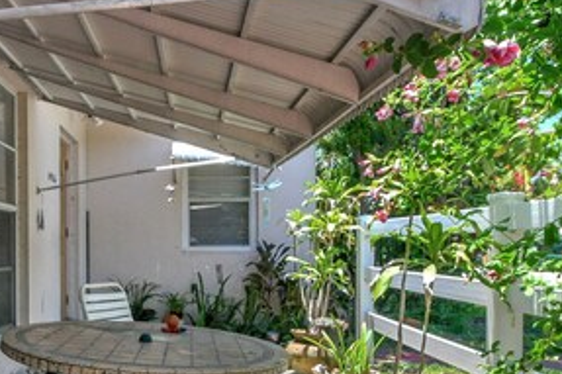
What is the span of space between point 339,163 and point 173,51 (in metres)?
5.00

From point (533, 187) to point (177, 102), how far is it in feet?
7.72

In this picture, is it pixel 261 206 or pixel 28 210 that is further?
pixel 261 206

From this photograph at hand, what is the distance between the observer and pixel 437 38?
7.40 feet

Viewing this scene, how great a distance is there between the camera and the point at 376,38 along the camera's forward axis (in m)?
2.62

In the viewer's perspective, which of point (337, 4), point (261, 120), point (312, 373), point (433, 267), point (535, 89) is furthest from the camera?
point (312, 373)

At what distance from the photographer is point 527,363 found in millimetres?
3026

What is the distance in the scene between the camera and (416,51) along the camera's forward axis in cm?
231

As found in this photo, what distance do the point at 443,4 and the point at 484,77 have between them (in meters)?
1.79

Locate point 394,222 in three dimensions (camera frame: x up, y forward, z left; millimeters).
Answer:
(-266, 4876, -811)

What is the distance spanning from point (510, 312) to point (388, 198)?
0.94m

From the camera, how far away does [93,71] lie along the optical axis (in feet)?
14.0

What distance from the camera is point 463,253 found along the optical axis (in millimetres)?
3447

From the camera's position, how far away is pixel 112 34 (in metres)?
3.32

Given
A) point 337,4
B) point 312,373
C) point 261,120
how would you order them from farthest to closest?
point 312,373 → point 261,120 → point 337,4

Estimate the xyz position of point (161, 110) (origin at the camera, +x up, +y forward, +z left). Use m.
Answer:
(0.60, 4.91, 0.95)

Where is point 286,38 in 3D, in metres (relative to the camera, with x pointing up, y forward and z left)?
(0.65, 2.83, -0.01)

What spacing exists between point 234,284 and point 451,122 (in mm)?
5281

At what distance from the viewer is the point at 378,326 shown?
17.5ft

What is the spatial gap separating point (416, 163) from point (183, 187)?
5038 mm

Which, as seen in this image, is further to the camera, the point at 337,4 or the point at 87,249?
the point at 87,249

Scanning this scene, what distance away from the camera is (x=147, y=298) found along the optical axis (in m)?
8.22

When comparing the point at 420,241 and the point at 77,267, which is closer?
the point at 420,241
